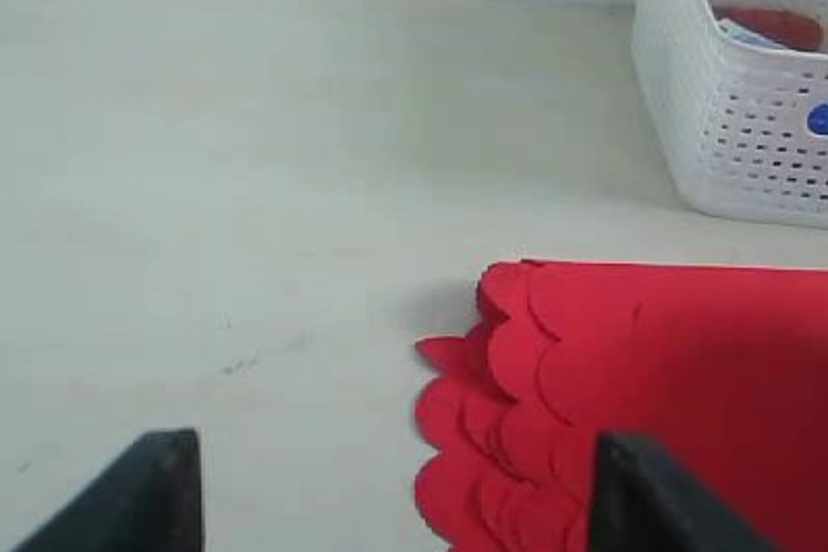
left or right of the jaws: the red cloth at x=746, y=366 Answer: right
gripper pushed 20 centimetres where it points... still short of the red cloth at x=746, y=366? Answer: yes
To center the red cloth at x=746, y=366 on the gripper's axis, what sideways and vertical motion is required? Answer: right: 13.2 centimetres / down: 11.3 centimetres
